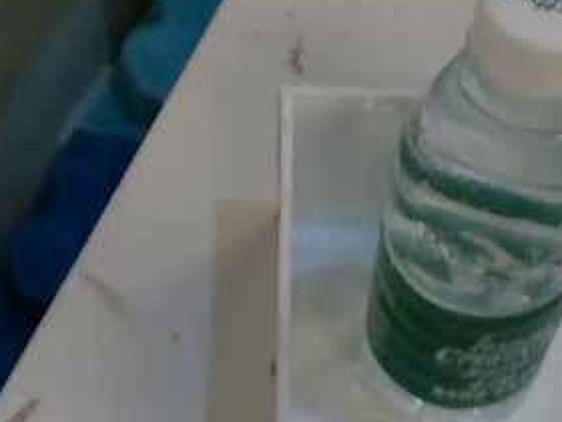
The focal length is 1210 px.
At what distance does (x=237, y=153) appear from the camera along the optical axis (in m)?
0.482

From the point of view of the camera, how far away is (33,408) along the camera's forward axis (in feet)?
1.376

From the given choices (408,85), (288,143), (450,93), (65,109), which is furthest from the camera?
(65,109)

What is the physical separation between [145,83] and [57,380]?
1.245ft

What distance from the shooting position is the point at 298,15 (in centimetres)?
52.5

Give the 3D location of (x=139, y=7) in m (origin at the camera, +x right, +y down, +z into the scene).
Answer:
(-0.117, -0.169, 1.043)

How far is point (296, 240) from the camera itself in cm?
45.6

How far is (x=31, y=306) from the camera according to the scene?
69.6 cm

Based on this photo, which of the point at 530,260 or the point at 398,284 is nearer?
the point at 530,260

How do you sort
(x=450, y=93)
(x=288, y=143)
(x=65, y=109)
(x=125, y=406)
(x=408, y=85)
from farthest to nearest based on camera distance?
(x=65, y=109) → (x=408, y=85) → (x=125, y=406) → (x=288, y=143) → (x=450, y=93)

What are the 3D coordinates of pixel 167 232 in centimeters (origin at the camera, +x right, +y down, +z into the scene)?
(-4.2, 0.8, 46.1)

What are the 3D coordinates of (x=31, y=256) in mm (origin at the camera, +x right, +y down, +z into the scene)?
(-142, 26, 708)

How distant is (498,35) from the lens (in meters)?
0.266

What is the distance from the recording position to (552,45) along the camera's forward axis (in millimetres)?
261

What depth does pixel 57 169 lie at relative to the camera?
74.7 cm

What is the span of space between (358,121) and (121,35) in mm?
652

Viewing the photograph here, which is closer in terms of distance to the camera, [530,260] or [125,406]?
[530,260]

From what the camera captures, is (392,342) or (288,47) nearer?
(392,342)

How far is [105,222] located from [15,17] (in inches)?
16.06

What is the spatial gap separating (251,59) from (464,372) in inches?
7.88

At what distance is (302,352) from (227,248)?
0.053 meters

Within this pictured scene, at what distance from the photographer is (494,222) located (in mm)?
303

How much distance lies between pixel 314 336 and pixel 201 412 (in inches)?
1.92
